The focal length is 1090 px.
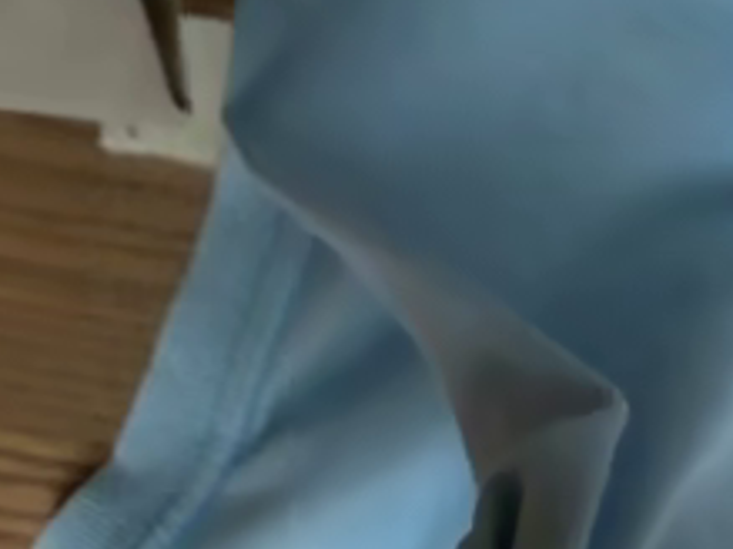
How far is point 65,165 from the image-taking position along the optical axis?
8.41 inches

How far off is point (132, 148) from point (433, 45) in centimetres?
6.0

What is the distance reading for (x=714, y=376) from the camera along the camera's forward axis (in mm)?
193

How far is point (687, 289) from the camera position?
19.1 centimetres

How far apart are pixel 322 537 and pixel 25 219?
85 mm

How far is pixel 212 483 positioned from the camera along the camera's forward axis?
0.744 feet

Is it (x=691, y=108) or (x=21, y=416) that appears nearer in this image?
(x=691, y=108)

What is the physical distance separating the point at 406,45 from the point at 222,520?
10.4 cm

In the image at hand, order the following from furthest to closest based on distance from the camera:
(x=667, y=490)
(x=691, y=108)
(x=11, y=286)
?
1. (x=11, y=286)
2. (x=667, y=490)
3. (x=691, y=108)

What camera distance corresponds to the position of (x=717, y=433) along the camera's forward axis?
0.197m

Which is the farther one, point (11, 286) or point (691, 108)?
point (11, 286)

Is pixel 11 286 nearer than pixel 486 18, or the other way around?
pixel 486 18

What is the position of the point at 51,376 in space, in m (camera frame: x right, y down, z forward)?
(-0.063, 0.021, 0.232)

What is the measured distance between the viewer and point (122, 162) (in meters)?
0.211

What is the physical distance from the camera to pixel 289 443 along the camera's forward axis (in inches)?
8.63

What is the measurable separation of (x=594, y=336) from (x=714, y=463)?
0.115 feet

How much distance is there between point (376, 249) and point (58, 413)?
8.2 centimetres

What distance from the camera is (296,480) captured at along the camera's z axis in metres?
0.220

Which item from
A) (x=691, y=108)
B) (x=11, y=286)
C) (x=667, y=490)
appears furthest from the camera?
(x=11, y=286)

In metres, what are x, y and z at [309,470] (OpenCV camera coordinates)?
(-0.011, 0.039, 0.219)

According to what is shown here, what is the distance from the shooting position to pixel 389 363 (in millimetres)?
210

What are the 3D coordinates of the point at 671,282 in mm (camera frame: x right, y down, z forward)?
(55, 1, 191)

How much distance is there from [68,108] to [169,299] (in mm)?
75
